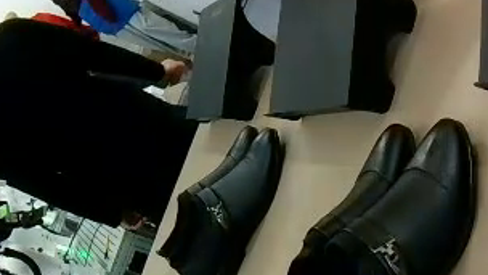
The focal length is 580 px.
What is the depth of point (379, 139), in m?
0.62
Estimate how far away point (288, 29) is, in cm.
82.6
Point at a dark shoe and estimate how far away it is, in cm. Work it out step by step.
Pixel: (225, 214)
Edges: (200, 191), (261, 220)
Span in the image = sqrt((261 - 200)**2 + (220 - 191)**2) = 68 px
Physical span ~ 10.4 cm
Distance = focal length * physical span / span in the image = 580 * 10.4 / 68 = 88.7 cm
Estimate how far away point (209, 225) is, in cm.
88.6
